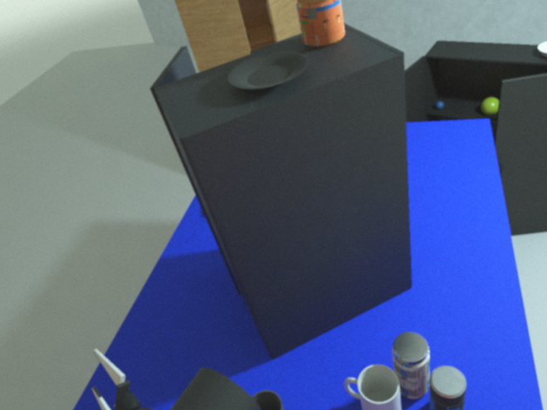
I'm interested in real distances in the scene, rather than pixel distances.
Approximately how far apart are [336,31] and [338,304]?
0.612 meters

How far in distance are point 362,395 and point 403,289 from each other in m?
0.357

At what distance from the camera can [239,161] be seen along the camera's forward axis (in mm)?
758

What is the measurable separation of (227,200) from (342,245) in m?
0.304

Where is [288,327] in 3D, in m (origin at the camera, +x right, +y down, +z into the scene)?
(0.036, 0.286, 1.053)

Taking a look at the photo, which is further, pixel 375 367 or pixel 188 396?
pixel 375 367

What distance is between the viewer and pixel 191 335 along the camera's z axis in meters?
1.212

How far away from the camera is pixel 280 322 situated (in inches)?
40.61

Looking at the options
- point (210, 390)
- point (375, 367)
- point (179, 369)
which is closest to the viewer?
point (210, 390)

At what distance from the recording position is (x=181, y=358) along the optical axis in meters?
1.164

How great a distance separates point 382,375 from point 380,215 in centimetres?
33.4

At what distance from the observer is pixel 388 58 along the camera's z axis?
76.1cm

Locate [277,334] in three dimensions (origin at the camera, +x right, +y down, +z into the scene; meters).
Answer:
(0.011, 0.300, 1.051)

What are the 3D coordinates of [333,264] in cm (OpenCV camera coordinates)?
(13.4, 13.2, 99.3)

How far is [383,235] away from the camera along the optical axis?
1.003 metres

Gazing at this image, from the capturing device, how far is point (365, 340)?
108.0 centimetres

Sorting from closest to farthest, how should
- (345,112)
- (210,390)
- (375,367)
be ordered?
(210,390), (345,112), (375,367)

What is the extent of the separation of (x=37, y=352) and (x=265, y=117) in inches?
89.10

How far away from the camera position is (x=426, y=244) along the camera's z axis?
1.262 metres

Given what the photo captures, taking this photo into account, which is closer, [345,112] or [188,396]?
[188,396]

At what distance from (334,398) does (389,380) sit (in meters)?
0.140

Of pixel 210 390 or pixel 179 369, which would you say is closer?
pixel 210 390

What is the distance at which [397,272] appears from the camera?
110.0 centimetres
